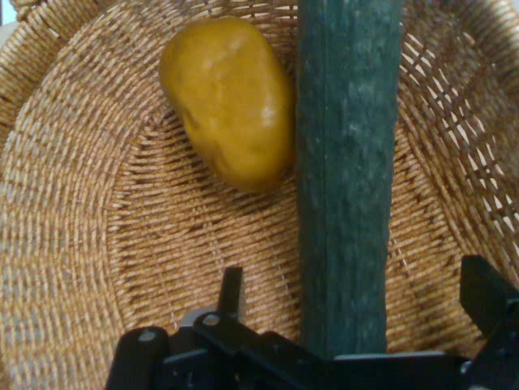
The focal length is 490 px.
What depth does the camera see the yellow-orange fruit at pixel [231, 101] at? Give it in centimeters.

About 21.4 cm.

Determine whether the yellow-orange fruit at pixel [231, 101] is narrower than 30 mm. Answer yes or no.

no

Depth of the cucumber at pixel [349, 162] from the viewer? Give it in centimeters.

It's 18.1 cm away.

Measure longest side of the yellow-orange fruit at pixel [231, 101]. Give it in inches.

Around 3.4 in long.

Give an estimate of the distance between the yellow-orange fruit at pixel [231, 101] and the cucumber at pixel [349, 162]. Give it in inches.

2.5 in

